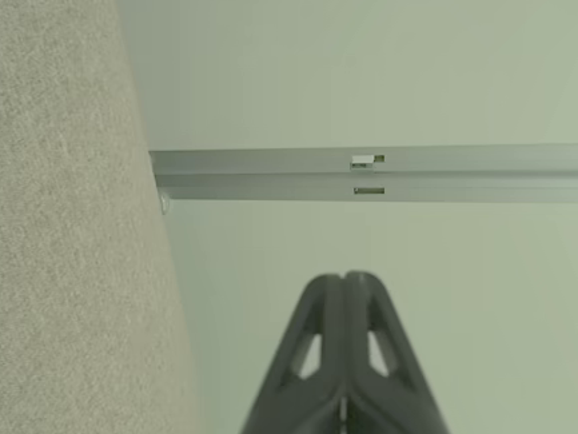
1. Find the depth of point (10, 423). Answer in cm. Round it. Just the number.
24
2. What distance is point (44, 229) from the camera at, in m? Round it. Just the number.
0.27
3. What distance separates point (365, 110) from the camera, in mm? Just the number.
664
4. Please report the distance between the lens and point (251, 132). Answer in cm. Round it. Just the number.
69
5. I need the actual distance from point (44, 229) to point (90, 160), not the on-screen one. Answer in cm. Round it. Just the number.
6
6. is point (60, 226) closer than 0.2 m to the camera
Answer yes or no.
no
